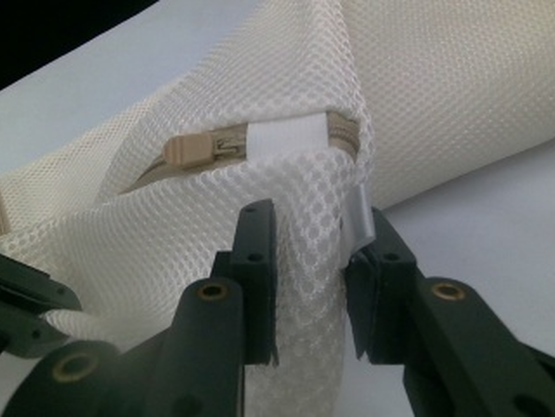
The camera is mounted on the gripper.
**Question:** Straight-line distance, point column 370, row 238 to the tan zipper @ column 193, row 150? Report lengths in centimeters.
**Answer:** ~8.2 cm

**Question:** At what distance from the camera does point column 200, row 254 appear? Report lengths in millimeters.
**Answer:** ~150 mm

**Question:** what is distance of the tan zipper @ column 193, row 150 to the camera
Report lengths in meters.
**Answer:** ~0.142 m

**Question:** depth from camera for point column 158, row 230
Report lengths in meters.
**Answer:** ~0.162 m

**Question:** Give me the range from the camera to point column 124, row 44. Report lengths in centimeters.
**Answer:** ~43.8 cm

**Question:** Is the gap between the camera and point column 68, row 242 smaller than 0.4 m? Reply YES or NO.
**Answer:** YES

